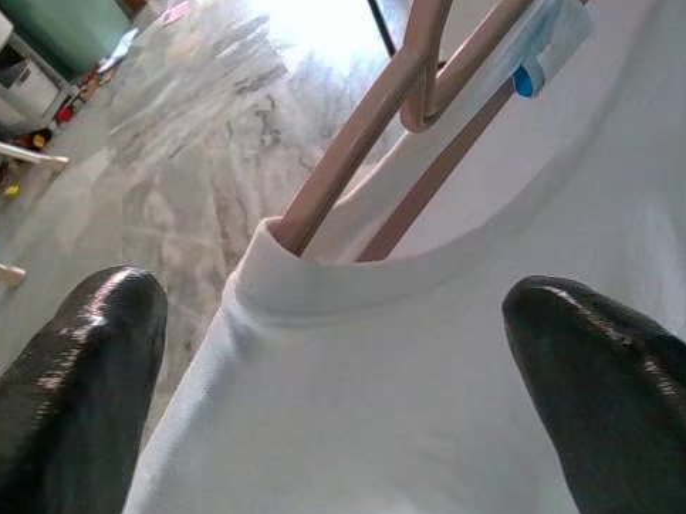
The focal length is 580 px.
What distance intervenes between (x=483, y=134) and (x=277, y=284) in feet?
0.391

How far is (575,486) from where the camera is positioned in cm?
8.4

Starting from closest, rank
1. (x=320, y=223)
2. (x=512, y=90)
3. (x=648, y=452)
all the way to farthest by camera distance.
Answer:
(x=648, y=452) → (x=320, y=223) → (x=512, y=90)

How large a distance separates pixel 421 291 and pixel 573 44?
11.7cm

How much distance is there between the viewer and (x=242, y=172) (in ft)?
4.941

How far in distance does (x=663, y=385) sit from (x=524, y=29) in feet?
0.565

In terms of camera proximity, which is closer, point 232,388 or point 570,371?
point 570,371

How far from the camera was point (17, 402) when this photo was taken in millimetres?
60

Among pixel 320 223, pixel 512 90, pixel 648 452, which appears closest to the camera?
pixel 648 452

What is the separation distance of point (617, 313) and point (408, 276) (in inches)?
4.43

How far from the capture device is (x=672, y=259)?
0.370 metres

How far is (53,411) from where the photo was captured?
2.37 inches

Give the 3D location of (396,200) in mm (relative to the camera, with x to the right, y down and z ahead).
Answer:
(17, -18, 184)

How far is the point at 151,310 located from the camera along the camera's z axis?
92mm

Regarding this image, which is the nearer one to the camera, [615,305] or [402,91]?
[615,305]

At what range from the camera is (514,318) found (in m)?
0.106

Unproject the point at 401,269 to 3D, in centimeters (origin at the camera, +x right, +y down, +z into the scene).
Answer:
(1.9, 0.4, 19.3)

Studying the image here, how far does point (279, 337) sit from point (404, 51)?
0.089 m

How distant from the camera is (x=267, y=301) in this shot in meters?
0.157

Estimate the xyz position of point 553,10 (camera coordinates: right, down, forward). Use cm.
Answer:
(7.6, -9.0, 21.8)

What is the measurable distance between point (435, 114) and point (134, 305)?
0.421 feet

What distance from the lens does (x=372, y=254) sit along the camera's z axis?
0.605 feet

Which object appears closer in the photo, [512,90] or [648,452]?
[648,452]
